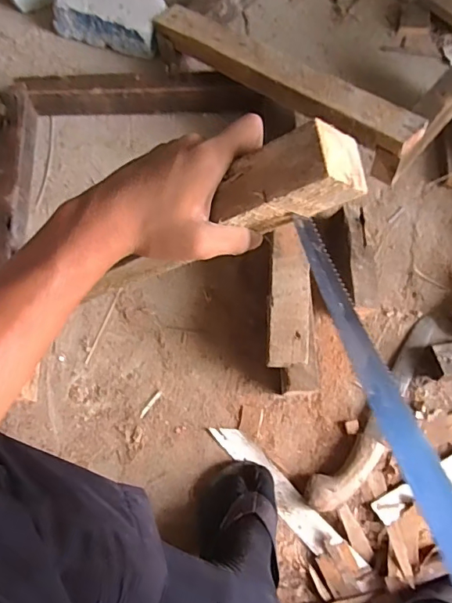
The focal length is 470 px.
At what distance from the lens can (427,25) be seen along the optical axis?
977 mm

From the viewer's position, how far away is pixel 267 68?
77.9 centimetres

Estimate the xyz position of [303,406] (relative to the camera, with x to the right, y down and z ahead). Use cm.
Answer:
(11.9, 16.2, 73.2)

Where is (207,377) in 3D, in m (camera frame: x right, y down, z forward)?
(-0.030, 0.120, 0.739)

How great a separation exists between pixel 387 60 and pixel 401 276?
0.46 metres

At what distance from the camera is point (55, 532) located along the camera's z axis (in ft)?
1.45

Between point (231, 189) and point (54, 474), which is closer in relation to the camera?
point (231, 189)

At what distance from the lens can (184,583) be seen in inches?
19.74

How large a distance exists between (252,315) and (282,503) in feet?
0.94

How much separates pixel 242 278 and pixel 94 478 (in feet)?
1.30

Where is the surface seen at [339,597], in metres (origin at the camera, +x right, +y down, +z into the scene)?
(0.161, 0.422, 0.667)

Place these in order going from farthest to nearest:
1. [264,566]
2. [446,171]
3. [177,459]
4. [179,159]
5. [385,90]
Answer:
[385,90] → [446,171] → [177,459] → [264,566] → [179,159]

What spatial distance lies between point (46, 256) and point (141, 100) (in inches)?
25.65

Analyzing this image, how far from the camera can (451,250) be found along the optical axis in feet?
2.71

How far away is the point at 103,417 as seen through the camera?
711 millimetres

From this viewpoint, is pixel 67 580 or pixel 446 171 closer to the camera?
pixel 67 580

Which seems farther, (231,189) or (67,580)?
(67,580)

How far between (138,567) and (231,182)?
394 mm

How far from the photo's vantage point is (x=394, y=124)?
0.70m

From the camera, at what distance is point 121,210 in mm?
308

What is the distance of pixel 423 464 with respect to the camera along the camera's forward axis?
32.2 cm

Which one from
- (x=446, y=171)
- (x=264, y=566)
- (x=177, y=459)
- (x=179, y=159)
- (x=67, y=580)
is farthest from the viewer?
(x=446, y=171)

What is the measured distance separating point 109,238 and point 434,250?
26.46 inches
